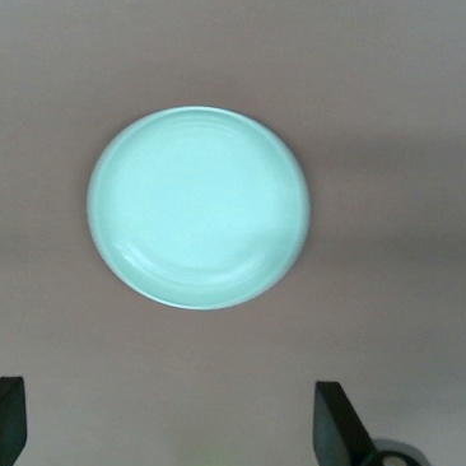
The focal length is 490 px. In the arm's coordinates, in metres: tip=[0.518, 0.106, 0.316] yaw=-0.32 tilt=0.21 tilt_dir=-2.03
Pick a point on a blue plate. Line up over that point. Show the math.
Blue plate: pixel (199, 194)
Where the gripper would land: (201, 169)
Gap right in the image ≈ -0.003 m
Gap up in the image ≈ -0.024 m
Image right, in the arm's axes = (cos(yaw), sin(yaw)) = (cos(-0.32), sin(-0.32)) = (0.949, -0.315)
Image up, in the arm's axes = (-sin(yaw), cos(yaw)) = (0.315, 0.949)
Move = gap right · image right + gap up · image up = -0.003 · (0.949, -0.315) + (-0.024) · (0.315, 0.949) = (-0.010, -0.022) m
New position = tip + move = (0.518, 0.106) + (-0.010, -0.022) = (0.508, 0.084) m
Length of the move = √((-0.010)² + (-0.022)²) = 0.024 m
Already lined up (within 0.02 m)? 0.024 ≥ 0.02, so no
